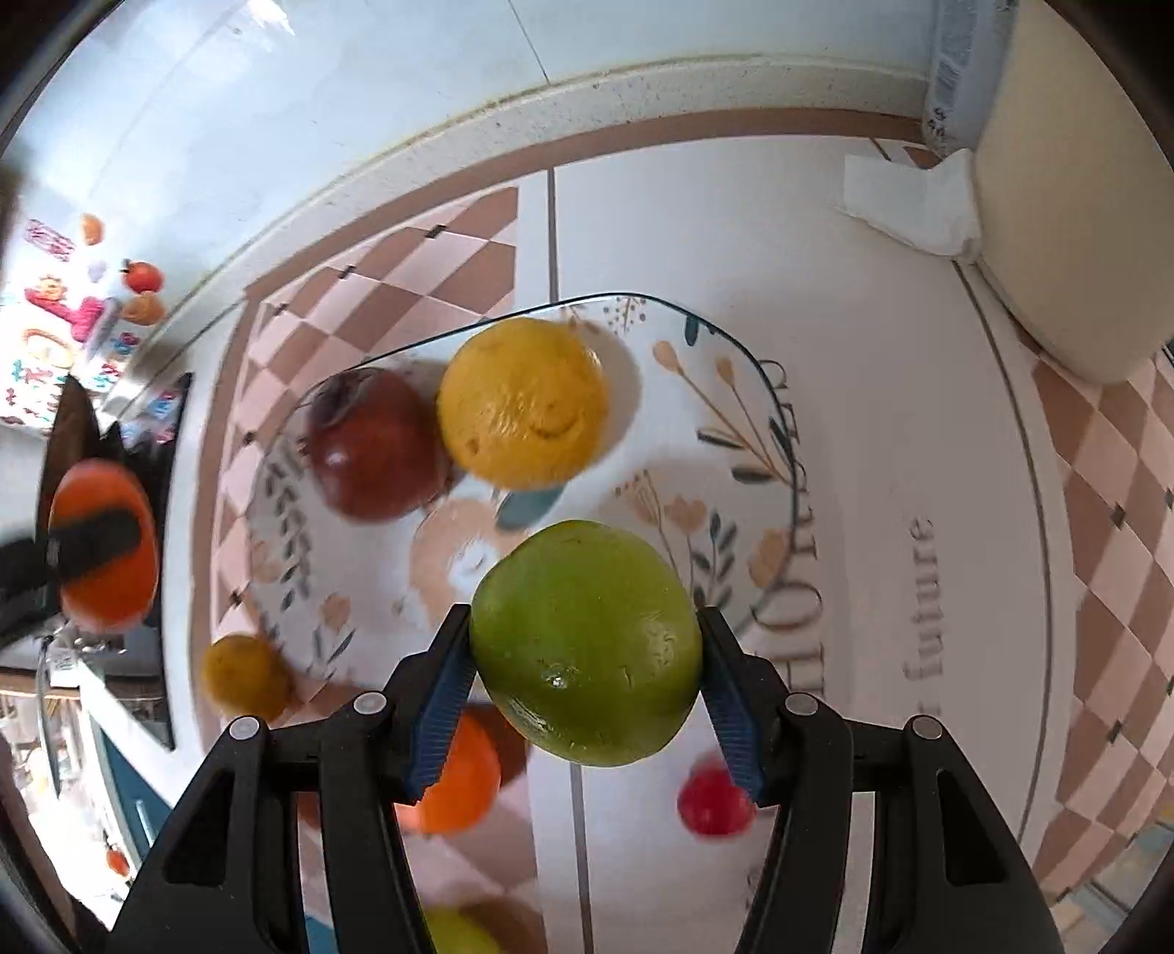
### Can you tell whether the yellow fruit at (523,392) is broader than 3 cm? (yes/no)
Yes.

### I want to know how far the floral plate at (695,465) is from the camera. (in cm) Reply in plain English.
The distance between the lens and the floral plate at (695,465) is 16.9 cm.

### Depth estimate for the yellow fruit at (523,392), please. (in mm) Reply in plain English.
From the lens, the yellow fruit at (523,392) is about 135 mm away.

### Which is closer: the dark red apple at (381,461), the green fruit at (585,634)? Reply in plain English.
For the dark red apple at (381,461) versus the green fruit at (585,634), closer to the camera is the green fruit.

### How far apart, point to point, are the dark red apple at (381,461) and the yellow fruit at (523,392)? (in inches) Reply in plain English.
The dark red apple at (381,461) and the yellow fruit at (523,392) are 2.5 in apart.

